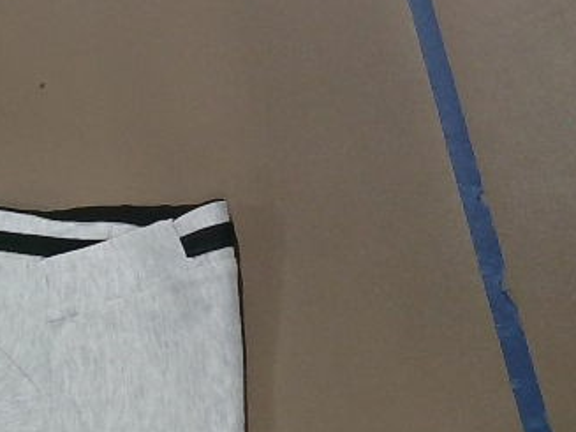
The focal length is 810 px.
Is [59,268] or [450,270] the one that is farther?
[59,268]

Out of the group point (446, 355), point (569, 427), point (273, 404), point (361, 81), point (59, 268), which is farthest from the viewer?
point (59, 268)

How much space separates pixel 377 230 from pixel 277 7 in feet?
0.440

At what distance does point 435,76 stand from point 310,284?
0.362 feet

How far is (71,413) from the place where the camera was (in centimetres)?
40.0

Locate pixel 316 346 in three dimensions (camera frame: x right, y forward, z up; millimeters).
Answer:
(13, 367, -59)

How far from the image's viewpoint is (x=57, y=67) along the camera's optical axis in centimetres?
47.4

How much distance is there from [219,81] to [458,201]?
143 mm

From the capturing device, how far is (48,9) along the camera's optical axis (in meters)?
0.490

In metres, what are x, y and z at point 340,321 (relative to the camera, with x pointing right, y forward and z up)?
(0.024, 0.366, -0.048)

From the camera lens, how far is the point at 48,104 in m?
0.469

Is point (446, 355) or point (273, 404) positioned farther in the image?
point (273, 404)

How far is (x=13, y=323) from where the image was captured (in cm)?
43.0

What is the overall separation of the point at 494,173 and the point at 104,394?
0.212m

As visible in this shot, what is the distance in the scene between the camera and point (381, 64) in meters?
0.396

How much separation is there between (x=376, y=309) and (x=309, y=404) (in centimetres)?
5.2

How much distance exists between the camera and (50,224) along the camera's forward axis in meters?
0.437

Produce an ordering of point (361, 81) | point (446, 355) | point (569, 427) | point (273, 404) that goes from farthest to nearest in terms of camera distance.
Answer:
1. point (361, 81)
2. point (273, 404)
3. point (446, 355)
4. point (569, 427)

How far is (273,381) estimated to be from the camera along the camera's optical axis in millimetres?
370

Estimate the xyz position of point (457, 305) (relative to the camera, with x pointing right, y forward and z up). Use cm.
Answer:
(7.1, 34.9, -3.8)

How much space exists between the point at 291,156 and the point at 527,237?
0.385 ft

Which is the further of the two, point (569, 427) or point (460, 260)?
point (460, 260)

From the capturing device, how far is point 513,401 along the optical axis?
329mm
